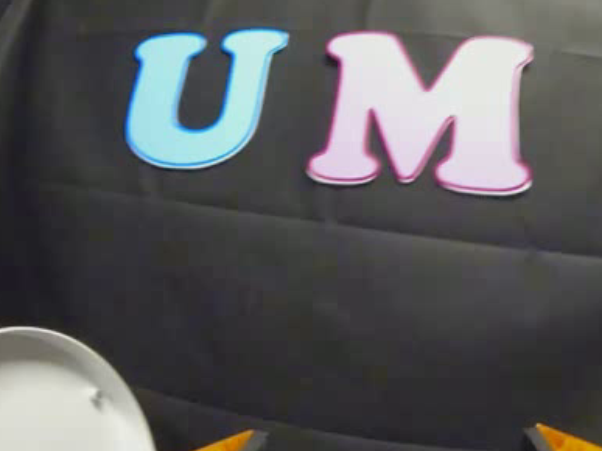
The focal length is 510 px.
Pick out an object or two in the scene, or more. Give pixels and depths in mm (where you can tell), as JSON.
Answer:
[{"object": "black cloth wall", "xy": [388, 328], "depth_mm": 754}, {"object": "raised toilet lid", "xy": [30, 422]}]

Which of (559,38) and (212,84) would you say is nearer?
(559,38)

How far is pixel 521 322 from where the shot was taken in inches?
27.40

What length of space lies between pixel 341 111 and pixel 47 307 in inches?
29.01

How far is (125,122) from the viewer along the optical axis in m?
0.99

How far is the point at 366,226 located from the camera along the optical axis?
795mm

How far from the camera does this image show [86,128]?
101.9 cm

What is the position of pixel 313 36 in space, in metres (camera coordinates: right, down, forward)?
(0.011, -0.408, 0.906)

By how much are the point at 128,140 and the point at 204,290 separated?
0.38 metres

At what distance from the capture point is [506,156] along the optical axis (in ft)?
2.46

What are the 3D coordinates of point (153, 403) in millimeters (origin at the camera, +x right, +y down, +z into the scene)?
(-280, 363, 850)

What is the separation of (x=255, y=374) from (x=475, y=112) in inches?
23.97

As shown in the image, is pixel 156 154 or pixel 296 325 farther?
pixel 156 154

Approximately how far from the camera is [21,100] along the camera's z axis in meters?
1.12

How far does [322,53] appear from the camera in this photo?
2.922 feet

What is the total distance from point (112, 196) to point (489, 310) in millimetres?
724

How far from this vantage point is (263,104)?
0.90 meters

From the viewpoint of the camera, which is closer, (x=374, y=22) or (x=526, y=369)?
(x=526, y=369)
